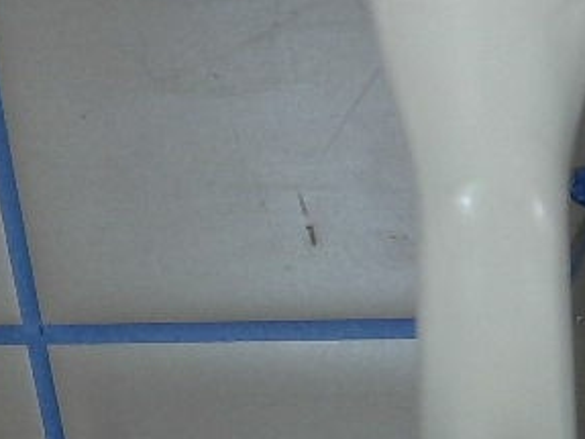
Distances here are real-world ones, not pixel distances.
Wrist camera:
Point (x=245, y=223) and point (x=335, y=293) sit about 50mm from each other.
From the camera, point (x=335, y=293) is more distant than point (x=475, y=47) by 288mm.
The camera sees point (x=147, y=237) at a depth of 443mm.
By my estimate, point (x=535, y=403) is 133mm from the camera.
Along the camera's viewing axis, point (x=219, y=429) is 458mm out.
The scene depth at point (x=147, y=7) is 416mm.
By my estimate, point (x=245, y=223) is 429mm from the camera.
